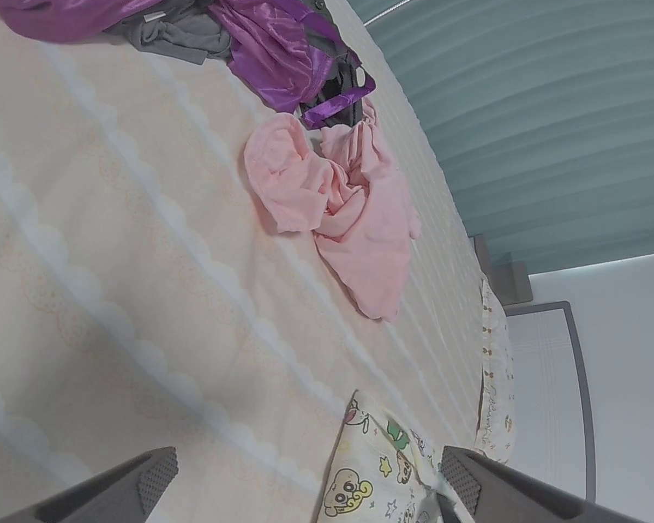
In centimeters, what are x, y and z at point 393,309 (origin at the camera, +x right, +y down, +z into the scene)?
(7.9, 5.6, 33.0)

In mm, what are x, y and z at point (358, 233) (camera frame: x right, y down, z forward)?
(30, -28, 280)

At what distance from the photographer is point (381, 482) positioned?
0.216 metres

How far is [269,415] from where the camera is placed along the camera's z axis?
192mm

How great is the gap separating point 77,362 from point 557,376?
5.287ft

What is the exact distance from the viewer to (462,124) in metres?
1.264

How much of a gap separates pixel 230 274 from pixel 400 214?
0.605 ft

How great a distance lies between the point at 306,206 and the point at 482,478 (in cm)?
22.3

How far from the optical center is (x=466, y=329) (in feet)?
2.688

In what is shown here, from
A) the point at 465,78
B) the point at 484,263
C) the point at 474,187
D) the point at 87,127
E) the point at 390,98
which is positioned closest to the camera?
the point at 87,127

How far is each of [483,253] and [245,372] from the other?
70.17 inches

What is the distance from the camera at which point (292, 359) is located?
0.748 feet

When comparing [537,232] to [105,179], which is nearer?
[105,179]

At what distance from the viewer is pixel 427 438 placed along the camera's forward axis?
416mm

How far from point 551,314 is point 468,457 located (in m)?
1.722

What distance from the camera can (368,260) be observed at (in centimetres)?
29.8

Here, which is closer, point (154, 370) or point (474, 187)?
point (154, 370)

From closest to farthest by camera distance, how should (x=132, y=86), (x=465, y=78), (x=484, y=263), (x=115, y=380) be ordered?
1. (x=115, y=380)
2. (x=132, y=86)
3. (x=465, y=78)
4. (x=484, y=263)

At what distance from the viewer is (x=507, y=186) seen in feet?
4.525

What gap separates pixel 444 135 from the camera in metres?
1.330

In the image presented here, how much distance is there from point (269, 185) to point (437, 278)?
1.714 feet

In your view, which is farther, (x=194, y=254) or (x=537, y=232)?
(x=537, y=232)

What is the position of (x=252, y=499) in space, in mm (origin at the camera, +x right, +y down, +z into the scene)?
(-52, 170, 154)
